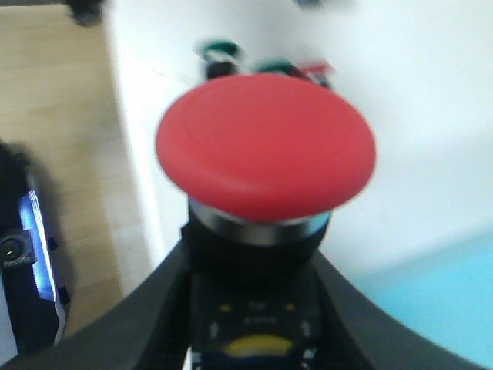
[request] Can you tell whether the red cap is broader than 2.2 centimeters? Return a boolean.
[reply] True
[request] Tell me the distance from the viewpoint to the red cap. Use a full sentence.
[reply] The image puts the red cap at a depth of 7.3 centimeters.
